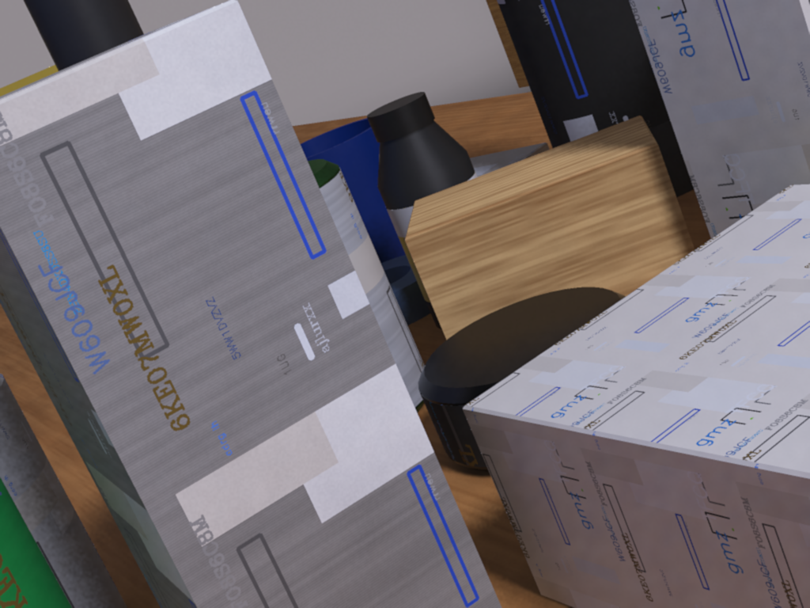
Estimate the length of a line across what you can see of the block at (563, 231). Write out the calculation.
Actual size ~ 11.0 cm
Endpoints: (424, 284), (673, 190)
Size in pixels = sqrt((673 - 424)**2 + (284 - 190)**2) = 266 px
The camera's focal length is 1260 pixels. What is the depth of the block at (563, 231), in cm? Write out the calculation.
Distance = focal length * actual size / size in pixels = 1260 * 11.0 / 266 = 52.1 cm
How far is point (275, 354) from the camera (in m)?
0.303
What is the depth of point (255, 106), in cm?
29.6
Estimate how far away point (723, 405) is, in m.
0.285
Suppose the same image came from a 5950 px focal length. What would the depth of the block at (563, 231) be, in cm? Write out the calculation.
Distance = focal length * actual size / size in pixels = 5950 * 11.0 / 266 = 246.1 cm
